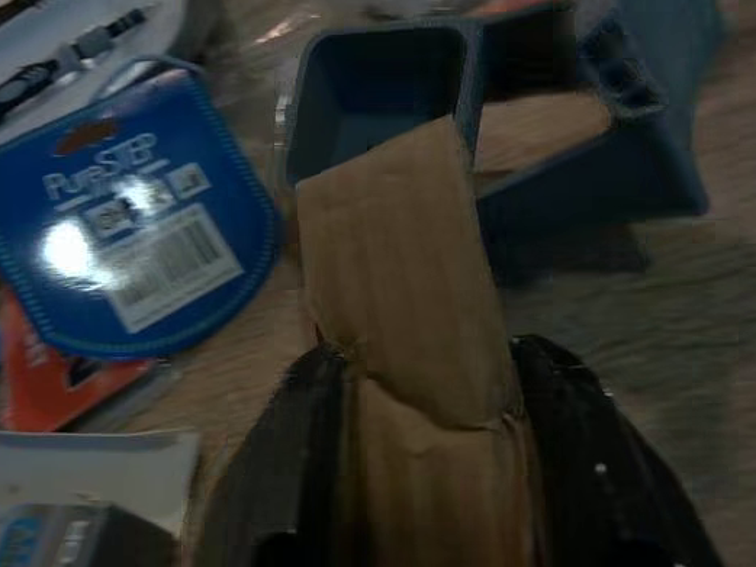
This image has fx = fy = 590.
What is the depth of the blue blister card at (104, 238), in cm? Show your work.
Physical size ≈ 7.9 cm
Edge pixels: (11, 285), (249, 166)
Size in the image = √((249 - 11)² + (285 - 166)²) = 266 px
Depth = focal length · physical size / size in the image = 590 · 7.9 / 266 = 17.5 cm
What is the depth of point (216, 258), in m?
0.17
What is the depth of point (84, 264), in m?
0.17
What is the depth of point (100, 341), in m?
0.17
